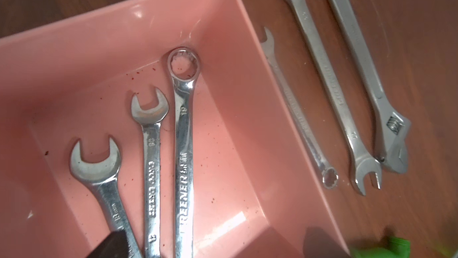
Measured left/right from the fingertips, the larger wrench at [184, 81] sits 3.2 centimeters to the left.
The side of the gripper that the smaller open-ended wrench at [327, 172] is on is the right.
Along the camera's viewing axis, the smaller open-ended wrench at [327, 172] is 24.6 centimeters out.
Only counting the approach direction, the larger wrench at [184, 81] is forward of the fingertip plane by 12.4 centimeters.
